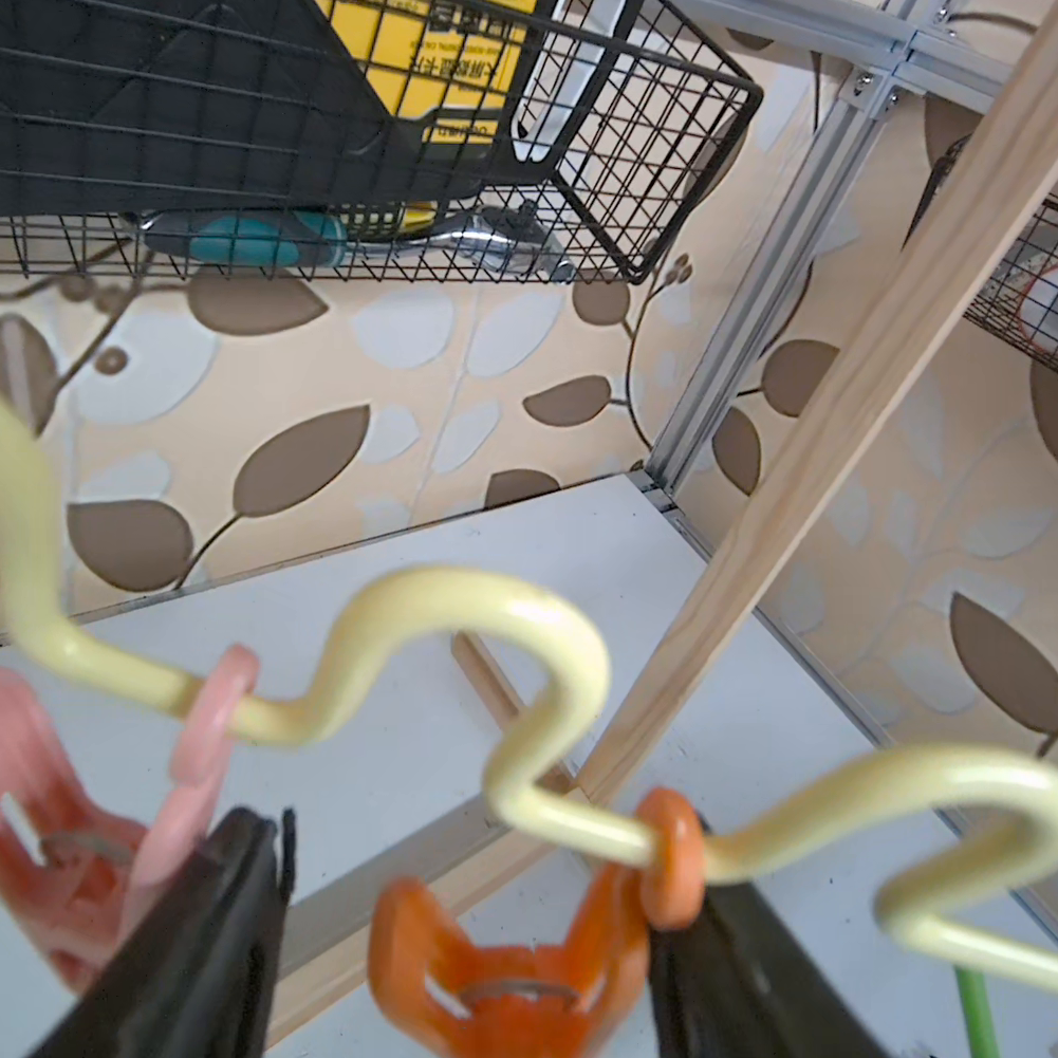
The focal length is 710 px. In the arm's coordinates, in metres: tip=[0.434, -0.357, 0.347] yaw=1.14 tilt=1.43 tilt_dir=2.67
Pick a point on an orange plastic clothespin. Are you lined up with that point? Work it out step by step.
Orange plastic clothespin: at (505, 973)
Where the gripper would land, going straight down: (465, 842)
Error right in the image ≈ 0.011 m
Error up in the image ≈ -0.007 m
Image right, in the arm's axes = (cos(yaw), sin(yaw)) = (cos(1.14), sin(1.14)) = (0.418, 0.909)
Image up, in the arm's axes = (-sin(yaw), cos(yaw)) = (-0.909, 0.418)
Move = error right × image right + error up × image up = 0.011 × (0.418, 0.909) + (-0.007) × (-0.909, 0.418) = (0.011, 0.007) m
Target = tip + move = (0.434, -0.357) + (0.011, 0.007) = (0.445, -0.350) m
Distance to move = √(0.011² + 0.007²) = 0.013 m
Lined up (within 0.02 m)? 0.013 < 0.02, so yes
